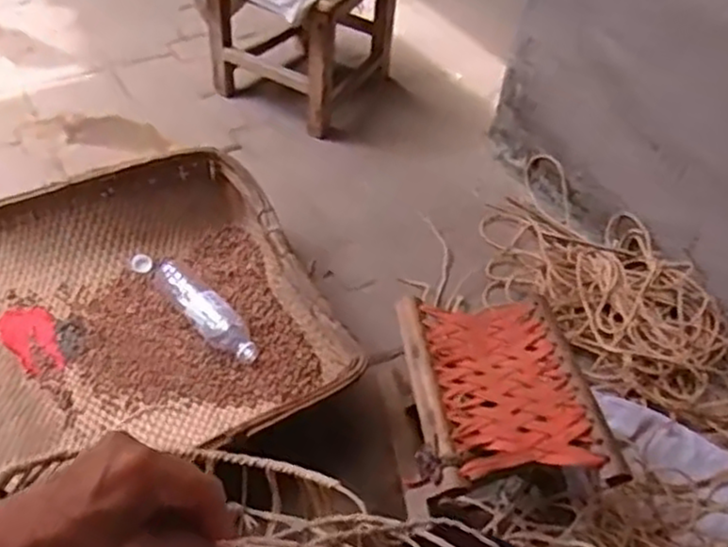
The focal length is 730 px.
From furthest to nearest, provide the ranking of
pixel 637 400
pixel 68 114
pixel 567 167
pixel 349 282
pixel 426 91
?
pixel 426 91 > pixel 68 114 > pixel 567 167 > pixel 349 282 > pixel 637 400

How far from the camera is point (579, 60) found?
130.6cm

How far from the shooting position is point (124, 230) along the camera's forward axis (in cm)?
124.8

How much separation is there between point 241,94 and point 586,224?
82.9 centimetres

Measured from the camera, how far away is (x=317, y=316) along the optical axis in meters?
1.07

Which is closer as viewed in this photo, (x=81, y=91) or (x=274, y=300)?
(x=274, y=300)

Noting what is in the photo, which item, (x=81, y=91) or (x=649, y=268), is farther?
(x=81, y=91)

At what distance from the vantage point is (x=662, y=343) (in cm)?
121.4

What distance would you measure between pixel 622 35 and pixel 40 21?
1615 millimetres

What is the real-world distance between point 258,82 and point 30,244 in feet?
2.42

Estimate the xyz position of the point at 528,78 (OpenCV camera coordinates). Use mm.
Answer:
(319, -378, 1431)

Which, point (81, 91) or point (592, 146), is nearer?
point (592, 146)

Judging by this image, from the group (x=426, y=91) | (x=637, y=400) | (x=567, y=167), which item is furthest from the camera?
(x=426, y=91)

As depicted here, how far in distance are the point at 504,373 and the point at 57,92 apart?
130.4 centimetres

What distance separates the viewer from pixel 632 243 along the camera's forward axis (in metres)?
1.34

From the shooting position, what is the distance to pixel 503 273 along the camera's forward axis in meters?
1.32

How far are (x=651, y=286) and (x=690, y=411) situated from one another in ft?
0.73

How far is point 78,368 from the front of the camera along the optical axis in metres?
1.09

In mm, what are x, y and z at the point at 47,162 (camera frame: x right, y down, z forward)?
(-672, -235, 1507)

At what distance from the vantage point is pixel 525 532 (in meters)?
0.93

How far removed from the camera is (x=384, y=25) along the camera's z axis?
1686 mm

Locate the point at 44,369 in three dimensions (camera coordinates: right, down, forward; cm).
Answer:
(-48.5, 14.5, 107.8)

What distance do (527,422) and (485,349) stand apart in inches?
4.56
